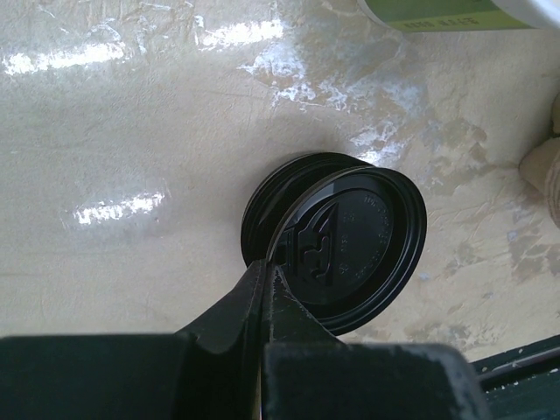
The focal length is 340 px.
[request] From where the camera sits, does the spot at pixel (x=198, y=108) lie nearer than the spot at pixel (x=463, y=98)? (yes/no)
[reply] Yes.
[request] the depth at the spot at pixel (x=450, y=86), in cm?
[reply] 20.3cm.
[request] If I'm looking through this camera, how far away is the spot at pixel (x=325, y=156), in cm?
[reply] 19.1cm.
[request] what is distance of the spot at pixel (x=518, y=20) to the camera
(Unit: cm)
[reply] 9.9cm.
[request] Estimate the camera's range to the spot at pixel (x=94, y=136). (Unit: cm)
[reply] 17.2cm.
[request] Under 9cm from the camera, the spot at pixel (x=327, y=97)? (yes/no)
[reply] No.
